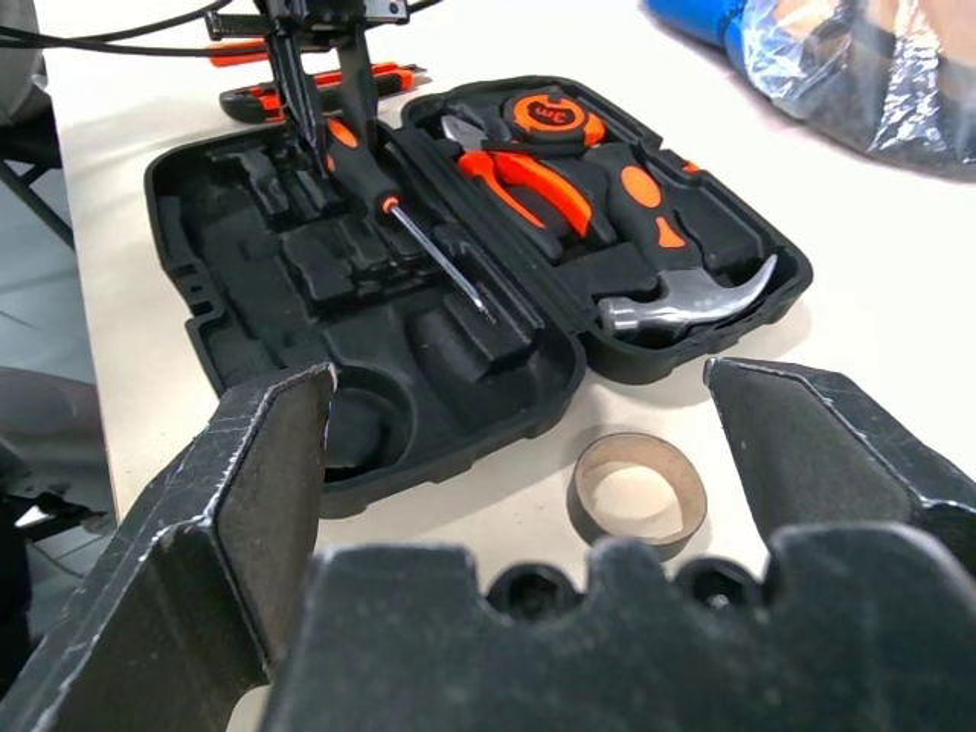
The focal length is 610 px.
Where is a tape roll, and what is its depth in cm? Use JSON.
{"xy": [629, 464], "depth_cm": 24.7}
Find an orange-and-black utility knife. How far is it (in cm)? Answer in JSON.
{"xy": [255, 105], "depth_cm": 38.8}
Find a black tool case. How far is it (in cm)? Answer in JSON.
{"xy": [290, 278], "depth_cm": 29.6}
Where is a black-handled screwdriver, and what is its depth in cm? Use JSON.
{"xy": [351, 160], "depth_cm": 32.2}
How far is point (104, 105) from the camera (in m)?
0.404
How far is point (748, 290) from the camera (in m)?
0.296
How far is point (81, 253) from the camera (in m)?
0.306
